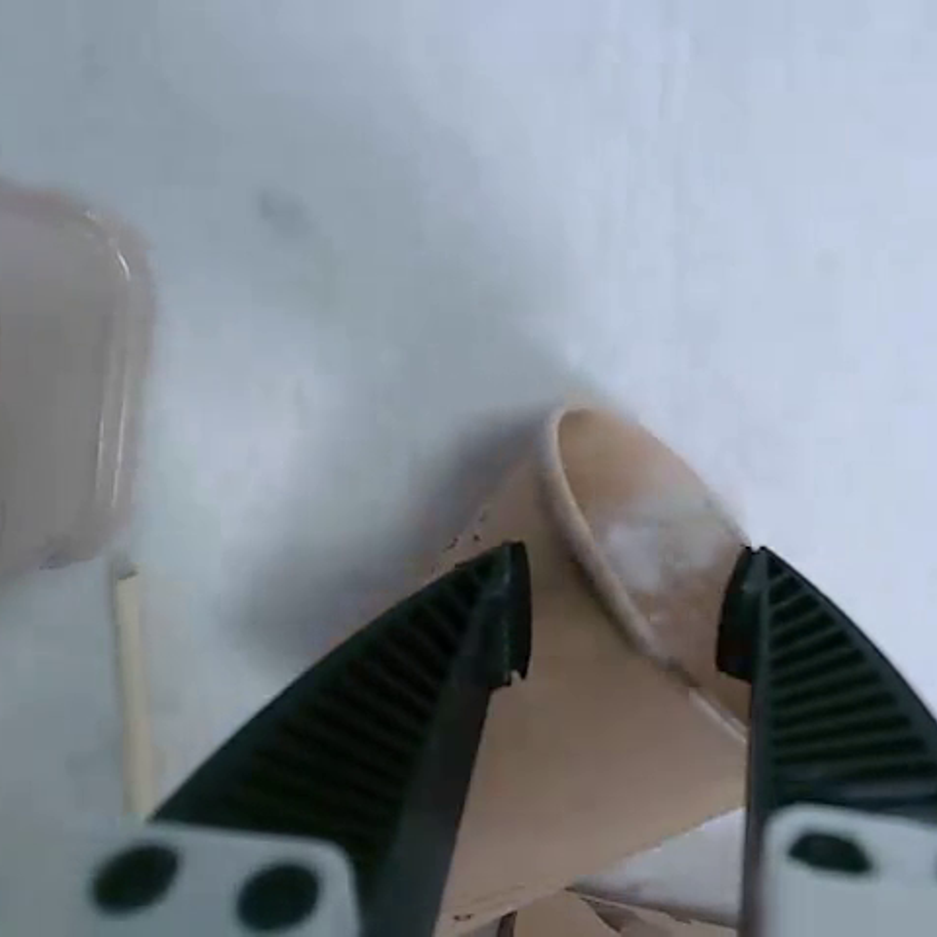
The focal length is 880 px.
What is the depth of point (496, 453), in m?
0.182
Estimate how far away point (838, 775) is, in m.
0.088
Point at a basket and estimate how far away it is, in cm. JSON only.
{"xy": [38, 391], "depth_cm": 14.2}
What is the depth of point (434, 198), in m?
0.166
